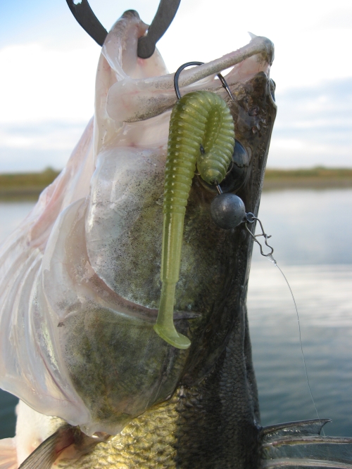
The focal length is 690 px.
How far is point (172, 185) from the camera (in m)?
0.216
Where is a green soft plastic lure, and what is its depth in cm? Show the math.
Pixel: (184, 155)
Edges: (160, 336), (207, 91)
Size in pixels = √((207 - 160)² + (336 - 91)²) = 249 px
Real size ≈ 7.9 cm
Depth = focal length · real size / size in pixels = 690 · 7.9 / 249 = 21.9 cm
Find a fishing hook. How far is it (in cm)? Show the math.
Pixel: (198, 63)
Edges: (174, 74), (228, 86)
Size in pixels = √((228 - 174)² + (86 - 74)²) = 55 px
Real size ≈ 1.9 cm
Depth = focal length · real size / size in pixels = 690 · 1.9 / 55 = 23.8 cm
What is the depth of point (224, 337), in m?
0.270
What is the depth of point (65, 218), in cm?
24.7
